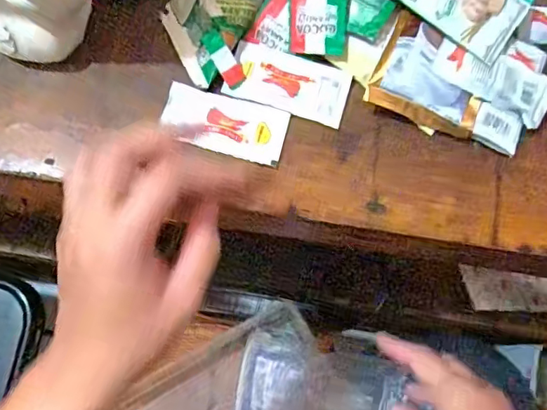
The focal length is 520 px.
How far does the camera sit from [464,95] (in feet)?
1.048

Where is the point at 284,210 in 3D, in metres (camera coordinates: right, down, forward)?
(0.006, 0.004, 0.318)

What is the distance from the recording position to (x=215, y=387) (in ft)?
2.069

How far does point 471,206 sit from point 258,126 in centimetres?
14.1

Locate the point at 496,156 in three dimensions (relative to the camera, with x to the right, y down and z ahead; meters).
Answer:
(0.142, -0.031, 0.329)

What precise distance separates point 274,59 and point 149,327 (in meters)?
0.191

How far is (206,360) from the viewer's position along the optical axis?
62.7 centimetres

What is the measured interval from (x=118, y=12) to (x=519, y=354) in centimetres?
82.9

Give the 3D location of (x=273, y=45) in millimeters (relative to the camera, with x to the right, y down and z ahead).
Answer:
(0, -105, 342)

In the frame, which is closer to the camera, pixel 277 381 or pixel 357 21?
pixel 357 21

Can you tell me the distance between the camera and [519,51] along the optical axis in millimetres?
336

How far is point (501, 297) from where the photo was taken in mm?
704

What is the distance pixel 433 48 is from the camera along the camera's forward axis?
31.8cm

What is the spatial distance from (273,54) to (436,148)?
12.2cm

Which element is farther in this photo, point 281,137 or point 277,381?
point 277,381

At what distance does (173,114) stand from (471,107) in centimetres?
18.6

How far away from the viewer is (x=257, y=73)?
33.4cm

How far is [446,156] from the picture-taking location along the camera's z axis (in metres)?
0.330

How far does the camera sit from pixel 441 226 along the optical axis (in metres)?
0.318

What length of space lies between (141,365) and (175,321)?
25 mm
